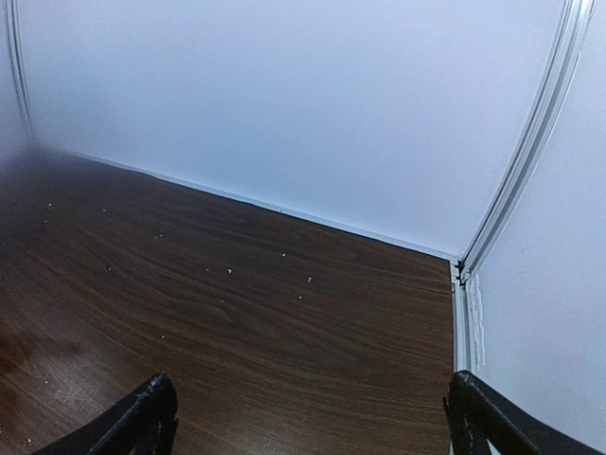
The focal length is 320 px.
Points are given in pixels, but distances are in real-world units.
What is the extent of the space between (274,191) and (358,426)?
0.414m

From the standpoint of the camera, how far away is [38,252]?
397 mm

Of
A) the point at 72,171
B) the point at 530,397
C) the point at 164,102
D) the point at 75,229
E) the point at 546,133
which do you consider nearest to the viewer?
the point at 530,397

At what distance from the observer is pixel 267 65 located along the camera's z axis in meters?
0.452

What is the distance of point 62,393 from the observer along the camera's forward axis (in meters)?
0.251

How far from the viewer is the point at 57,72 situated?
55.7cm

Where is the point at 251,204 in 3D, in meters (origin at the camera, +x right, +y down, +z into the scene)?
(-0.101, -0.038, 0.572)

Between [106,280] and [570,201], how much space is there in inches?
23.99

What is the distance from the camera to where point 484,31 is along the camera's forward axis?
0.334m

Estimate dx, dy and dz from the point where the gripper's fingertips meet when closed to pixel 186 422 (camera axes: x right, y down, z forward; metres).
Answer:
(-0.125, 0.145, 0.176)

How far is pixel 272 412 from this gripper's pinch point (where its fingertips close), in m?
0.247

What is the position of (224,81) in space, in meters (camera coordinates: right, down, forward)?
(-0.136, -0.237, 0.483)

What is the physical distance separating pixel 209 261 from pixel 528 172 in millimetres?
497

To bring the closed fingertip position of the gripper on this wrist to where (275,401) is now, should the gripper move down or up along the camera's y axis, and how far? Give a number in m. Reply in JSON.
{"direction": "down", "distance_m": 0.131}

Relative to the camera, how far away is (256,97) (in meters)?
0.487

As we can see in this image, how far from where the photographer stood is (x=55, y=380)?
260 millimetres

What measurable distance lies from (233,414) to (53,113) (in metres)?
0.852

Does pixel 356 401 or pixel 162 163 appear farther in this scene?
pixel 162 163

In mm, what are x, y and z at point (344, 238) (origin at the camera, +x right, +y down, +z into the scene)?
(61, 21, 530)

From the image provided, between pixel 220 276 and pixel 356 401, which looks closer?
pixel 356 401

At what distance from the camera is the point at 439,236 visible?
537 mm

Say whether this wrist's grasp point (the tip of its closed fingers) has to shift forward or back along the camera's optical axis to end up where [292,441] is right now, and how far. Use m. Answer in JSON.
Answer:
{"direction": "forward", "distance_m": 0.179}

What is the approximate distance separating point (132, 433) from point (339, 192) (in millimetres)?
505

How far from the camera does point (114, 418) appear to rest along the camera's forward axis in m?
0.061

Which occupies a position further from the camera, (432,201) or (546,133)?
(432,201)

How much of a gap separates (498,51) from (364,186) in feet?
0.995

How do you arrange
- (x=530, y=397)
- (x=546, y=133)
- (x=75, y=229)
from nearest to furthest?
(x=530, y=397), (x=546, y=133), (x=75, y=229)
